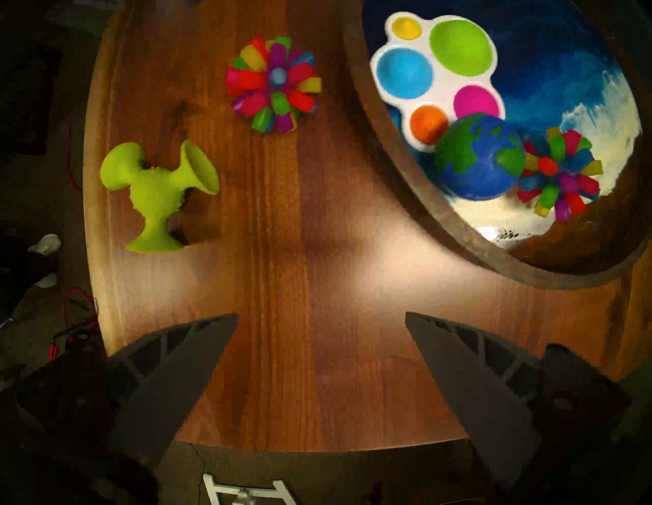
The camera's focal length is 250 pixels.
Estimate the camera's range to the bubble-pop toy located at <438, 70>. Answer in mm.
189mm
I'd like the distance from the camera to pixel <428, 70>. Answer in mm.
187mm
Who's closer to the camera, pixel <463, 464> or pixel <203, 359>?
Pixel <203, 359>
